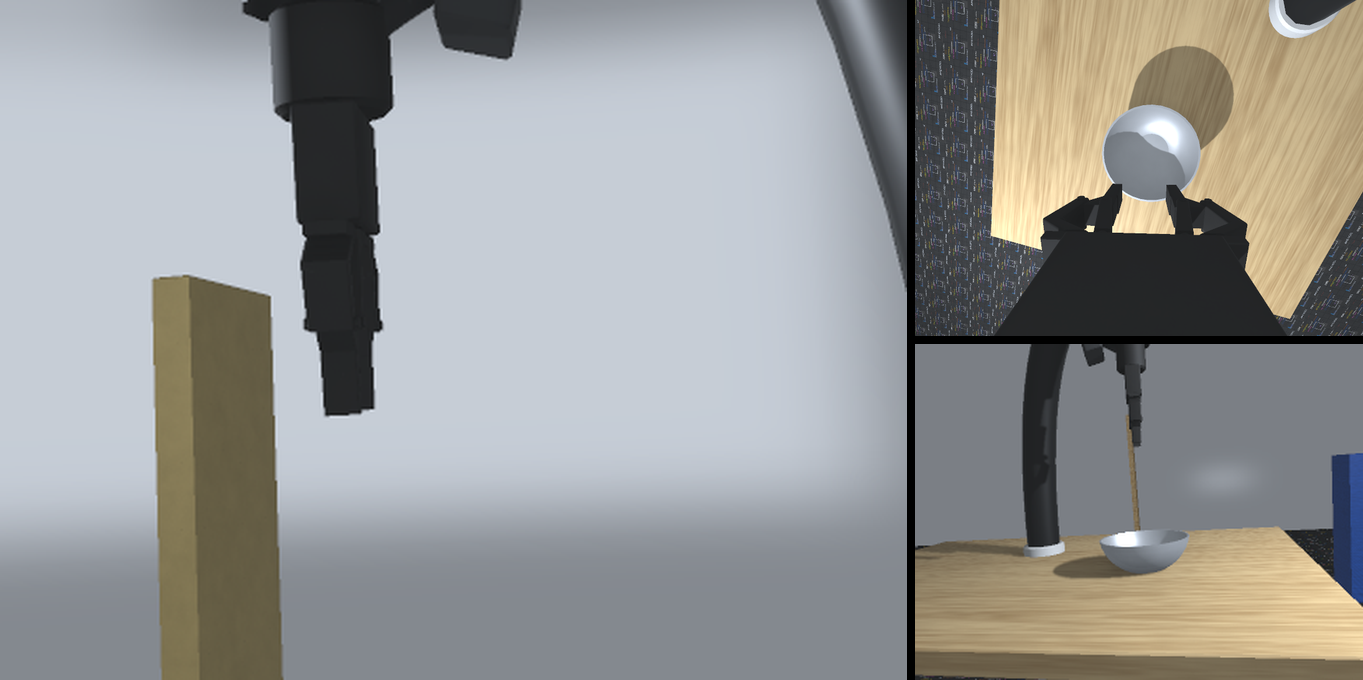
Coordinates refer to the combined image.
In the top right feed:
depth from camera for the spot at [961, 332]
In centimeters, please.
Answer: It's about 164.8 cm away.
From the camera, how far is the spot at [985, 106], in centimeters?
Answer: About 115.0 cm.
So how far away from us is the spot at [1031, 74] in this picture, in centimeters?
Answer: Roughly 34.9 cm from the viewpoint.
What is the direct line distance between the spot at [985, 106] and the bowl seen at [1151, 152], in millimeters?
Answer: Close to 1255 mm.
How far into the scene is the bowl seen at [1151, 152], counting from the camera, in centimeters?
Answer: Roughly 35.6 cm.
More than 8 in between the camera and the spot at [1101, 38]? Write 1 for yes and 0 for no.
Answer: 1
